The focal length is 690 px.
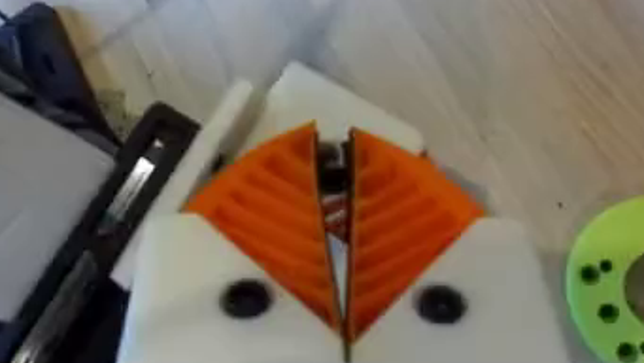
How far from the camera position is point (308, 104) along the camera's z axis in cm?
22.2

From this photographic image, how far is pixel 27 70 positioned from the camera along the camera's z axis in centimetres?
44.3

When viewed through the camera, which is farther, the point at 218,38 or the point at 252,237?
the point at 218,38

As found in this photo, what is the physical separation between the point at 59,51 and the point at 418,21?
23.0 cm

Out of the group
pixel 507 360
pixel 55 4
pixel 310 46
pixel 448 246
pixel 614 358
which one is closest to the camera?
pixel 507 360

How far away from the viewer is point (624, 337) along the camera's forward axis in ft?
1.09

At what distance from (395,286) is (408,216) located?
0.067ft

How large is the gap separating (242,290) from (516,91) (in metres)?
0.27

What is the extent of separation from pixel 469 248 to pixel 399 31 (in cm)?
26.2

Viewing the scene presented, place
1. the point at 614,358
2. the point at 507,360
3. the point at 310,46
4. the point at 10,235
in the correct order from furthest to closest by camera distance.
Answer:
the point at 310,46 > the point at 614,358 > the point at 10,235 > the point at 507,360

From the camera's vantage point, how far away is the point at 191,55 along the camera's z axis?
1.394 ft

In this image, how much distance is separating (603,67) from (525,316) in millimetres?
266

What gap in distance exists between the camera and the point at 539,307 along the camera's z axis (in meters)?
0.14

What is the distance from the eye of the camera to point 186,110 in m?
0.42

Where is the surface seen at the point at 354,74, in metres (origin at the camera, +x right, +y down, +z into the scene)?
(0.019, -0.062, 0.396)

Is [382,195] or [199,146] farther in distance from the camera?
[199,146]

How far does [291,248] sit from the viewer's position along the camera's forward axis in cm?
16.1

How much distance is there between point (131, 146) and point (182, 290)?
7.8 cm

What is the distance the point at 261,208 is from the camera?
16.8 cm

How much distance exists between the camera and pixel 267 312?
0.14 meters

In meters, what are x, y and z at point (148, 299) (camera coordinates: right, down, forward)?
(-0.035, 0.024, 0.143)

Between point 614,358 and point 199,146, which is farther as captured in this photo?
point 614,358

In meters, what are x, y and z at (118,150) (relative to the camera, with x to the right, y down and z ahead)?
(-0.062, -0.010, 0.212)
